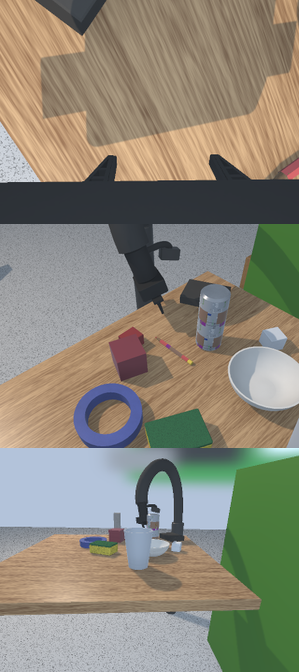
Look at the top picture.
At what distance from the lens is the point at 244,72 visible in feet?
0.465

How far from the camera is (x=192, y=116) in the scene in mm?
135

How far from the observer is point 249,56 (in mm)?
142

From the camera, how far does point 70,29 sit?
11.7 cm

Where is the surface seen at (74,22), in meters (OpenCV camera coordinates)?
(-0.031, -0.037, 0.103)

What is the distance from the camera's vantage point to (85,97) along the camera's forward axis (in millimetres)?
120

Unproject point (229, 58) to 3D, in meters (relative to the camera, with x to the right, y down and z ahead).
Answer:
(0.044, -0.029, 0.139)

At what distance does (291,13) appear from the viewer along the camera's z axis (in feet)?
0.482

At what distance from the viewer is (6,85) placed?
11.1 cm

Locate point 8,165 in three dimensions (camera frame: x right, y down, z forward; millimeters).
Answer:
(-484, 186, 797)

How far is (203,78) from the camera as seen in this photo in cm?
13.5

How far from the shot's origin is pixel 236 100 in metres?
0.141
